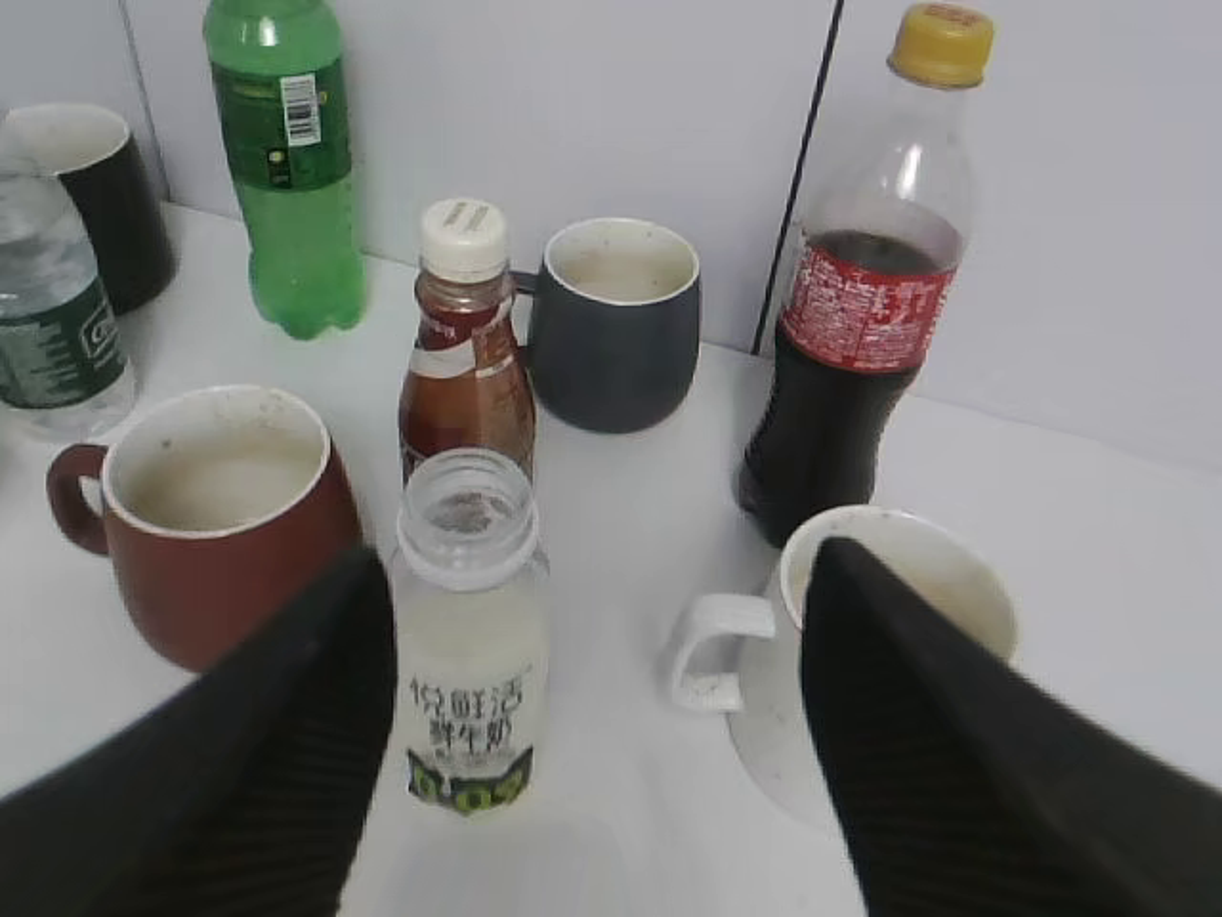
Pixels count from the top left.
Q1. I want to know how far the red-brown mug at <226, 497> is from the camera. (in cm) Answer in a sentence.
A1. Measured from the camera, the red-brown mug at <226, 497> is 38.2 cm away.

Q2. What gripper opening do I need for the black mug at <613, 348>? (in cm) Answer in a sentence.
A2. A gripper closing on the black mug at <613, 348> needs an opening of about 8.3 cm.

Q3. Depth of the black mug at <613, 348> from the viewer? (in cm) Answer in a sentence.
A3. Looking through the camera, the black mug at <613, 348> is about 43.4 cm away.

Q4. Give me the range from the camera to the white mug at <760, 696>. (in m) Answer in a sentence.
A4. The z-distance from the camera to the white mug at <760, 696> is 0.328 m.

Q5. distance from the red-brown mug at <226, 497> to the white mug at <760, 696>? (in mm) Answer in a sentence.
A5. A string stretched from the red-brown mug at <226, 497> to the white mug at <760, 696> would measure 225 mm.

